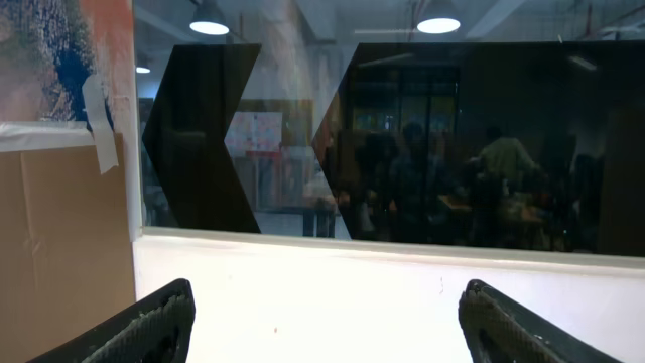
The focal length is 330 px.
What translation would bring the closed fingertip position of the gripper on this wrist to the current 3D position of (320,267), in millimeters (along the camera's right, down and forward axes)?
(-7, 151, 610)

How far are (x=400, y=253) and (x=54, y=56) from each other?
74.4 centimetres

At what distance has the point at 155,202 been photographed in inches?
31.13

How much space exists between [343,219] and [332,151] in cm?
15.1

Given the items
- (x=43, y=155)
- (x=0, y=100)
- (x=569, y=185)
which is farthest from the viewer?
(x=569, y=185)

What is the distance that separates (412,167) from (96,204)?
651mm

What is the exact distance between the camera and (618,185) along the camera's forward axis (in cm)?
64.0

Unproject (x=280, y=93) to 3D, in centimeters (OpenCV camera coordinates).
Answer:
(-9.6, -19.3, 71.5)

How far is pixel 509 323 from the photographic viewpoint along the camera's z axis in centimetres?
7.1

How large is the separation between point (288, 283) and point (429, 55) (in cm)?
56.5

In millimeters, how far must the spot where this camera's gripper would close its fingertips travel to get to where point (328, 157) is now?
628

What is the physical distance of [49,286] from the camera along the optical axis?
0.566 metres

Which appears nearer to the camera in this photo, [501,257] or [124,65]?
[501,257]

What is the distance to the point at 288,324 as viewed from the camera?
0.733 m

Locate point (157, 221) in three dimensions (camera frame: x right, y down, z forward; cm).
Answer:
(-40.8, 9.6, 79.6)

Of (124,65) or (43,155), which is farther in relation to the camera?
(124,65)

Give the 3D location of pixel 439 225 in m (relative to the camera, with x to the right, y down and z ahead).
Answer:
(0.247, 0.093, 0.700)

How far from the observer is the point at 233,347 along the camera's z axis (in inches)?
29.92

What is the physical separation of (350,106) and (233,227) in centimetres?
38.6

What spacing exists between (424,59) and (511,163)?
0.276 meters

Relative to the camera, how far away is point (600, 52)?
0.619m

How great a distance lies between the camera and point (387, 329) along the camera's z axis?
70.5 cm

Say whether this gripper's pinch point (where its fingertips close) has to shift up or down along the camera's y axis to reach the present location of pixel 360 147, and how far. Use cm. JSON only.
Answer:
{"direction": "up", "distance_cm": 10.7}

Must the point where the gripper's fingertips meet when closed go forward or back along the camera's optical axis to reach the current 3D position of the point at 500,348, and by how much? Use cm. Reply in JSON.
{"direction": "back", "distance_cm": 1.7}

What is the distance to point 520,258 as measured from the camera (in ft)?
2.169

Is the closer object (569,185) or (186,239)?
(569,185)

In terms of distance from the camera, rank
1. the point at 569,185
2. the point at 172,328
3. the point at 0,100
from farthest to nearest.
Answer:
the point at 569,185, the point at 0,100, the point at 172,328
